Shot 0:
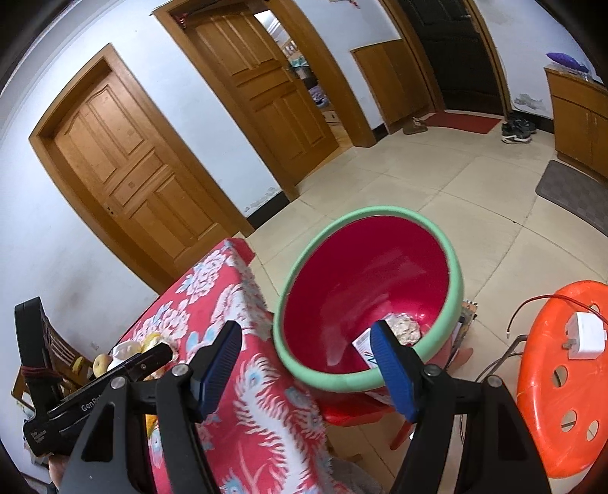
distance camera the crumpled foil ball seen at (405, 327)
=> roughly 0.39 meters
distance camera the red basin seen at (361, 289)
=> roughly 0.43 meters
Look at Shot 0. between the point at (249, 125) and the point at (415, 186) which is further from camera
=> the point at (249, 125)
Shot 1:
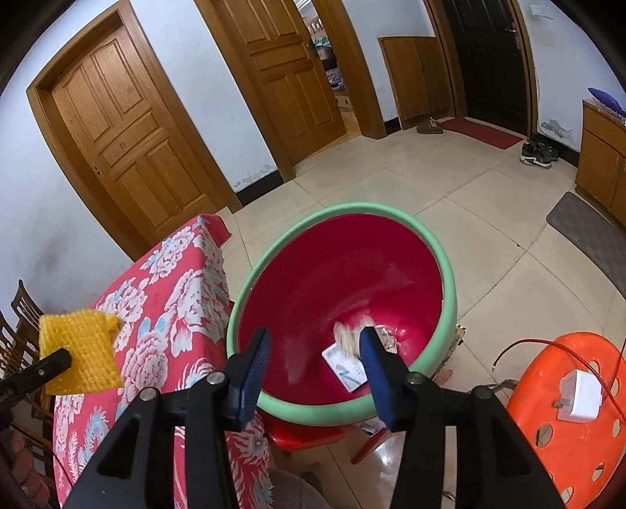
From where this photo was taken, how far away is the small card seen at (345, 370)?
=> roughly 0.37 meters
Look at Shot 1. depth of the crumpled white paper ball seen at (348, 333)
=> roughly 0.41 meters
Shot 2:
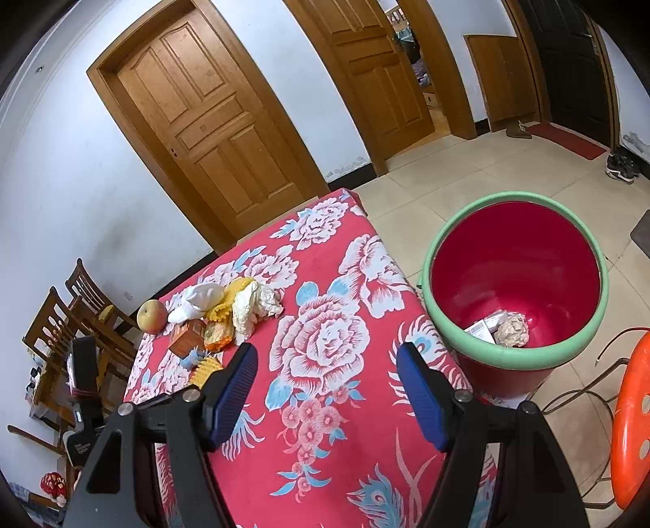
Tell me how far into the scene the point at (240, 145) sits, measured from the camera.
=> roughly 1.52 meters
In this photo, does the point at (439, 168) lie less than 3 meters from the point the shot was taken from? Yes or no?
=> yes
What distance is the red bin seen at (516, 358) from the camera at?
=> roughly 0.15 meters
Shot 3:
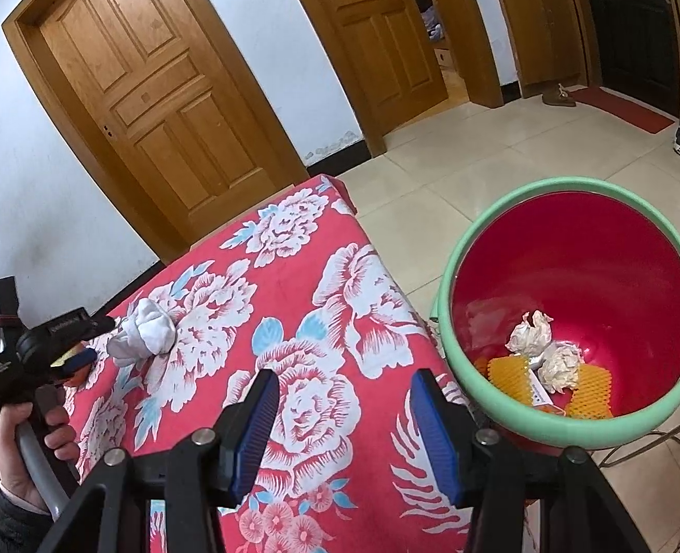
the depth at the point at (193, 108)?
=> roughly 1.42 meters
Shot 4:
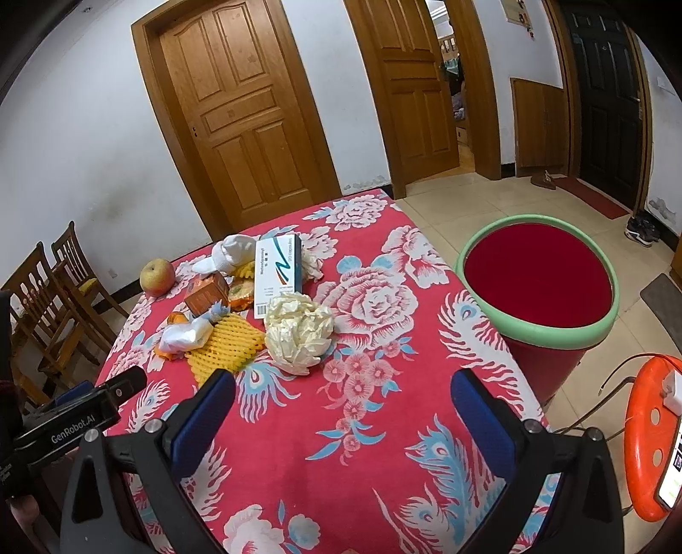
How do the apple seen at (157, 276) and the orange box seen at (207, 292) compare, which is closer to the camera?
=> the orange box
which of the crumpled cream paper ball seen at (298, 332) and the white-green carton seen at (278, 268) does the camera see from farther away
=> the white-green carton
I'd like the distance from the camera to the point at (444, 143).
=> roughly 1.88 meters
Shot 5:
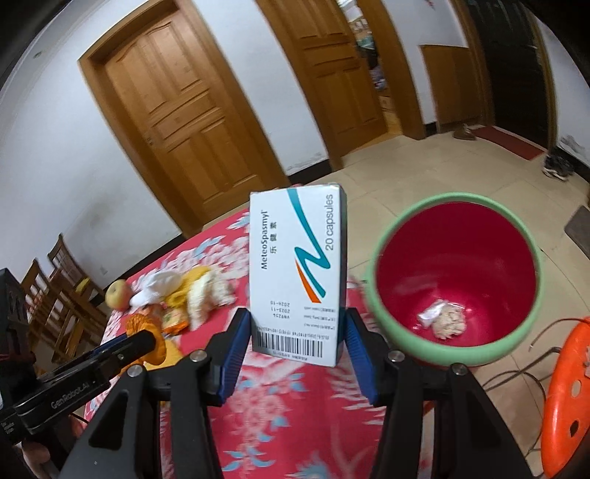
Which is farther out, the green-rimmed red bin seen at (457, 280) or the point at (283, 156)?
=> the point at (283, 156)
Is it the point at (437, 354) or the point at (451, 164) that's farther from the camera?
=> the point at (451, 164)
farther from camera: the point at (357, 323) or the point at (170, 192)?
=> the point at (170, 192)
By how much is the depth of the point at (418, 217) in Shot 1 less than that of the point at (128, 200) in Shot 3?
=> 0.41 meters
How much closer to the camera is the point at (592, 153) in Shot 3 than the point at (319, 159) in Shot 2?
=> 0.48 meters
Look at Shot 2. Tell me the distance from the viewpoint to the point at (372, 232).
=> roughly 0.33 meters
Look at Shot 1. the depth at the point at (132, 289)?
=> roughly 0.36 meters
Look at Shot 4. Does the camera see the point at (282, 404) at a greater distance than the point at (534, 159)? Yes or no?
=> no
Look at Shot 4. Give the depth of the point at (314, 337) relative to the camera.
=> roughly 0.21 meters
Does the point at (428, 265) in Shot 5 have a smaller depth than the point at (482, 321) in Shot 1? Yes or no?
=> yes
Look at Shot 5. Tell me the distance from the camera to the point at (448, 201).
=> roughly 0.28 meters
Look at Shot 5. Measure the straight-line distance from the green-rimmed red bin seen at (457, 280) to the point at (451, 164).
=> roughly 1.33 meters
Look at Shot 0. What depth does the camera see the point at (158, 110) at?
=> roughly 1.07 meters
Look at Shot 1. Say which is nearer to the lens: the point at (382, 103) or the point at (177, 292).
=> the point at (177, 292)
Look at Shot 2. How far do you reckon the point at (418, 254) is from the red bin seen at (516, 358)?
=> roughly 0.92 meters
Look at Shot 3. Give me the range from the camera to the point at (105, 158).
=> roughly 1.28 meters
